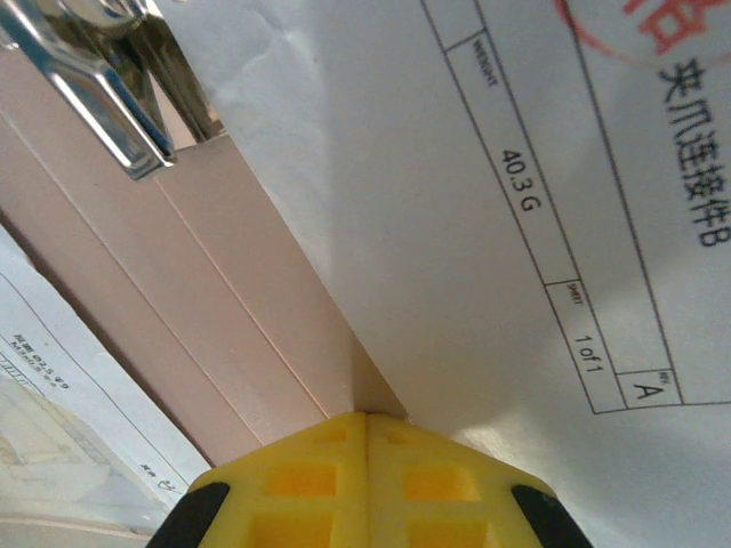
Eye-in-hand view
<question>Along the viewing direction, how far away is the metal clip seen at [102, 80]?</question>
<answer>2 inches.</answer>
<question>Would the surface at [393, 451] be farther from the viewpoint than the surface at [270, 430]? Write 1 for yes and 0 for no.</question>
<answer>0</answer>
<question>Which of the surface at [294, 233] and the surface at [243, 365] is at the front, depth-wise?</question>
<answer>The surface at [294, 233].</answer>
<question>need distance the metal clip seen at [102, 80] to the surface at [243, 365]</question>
<answer>2 inches.</answer>
<question>What distance is the surface at [367, 451] from the camera at?</question>
<answer>3 inches.</answer>
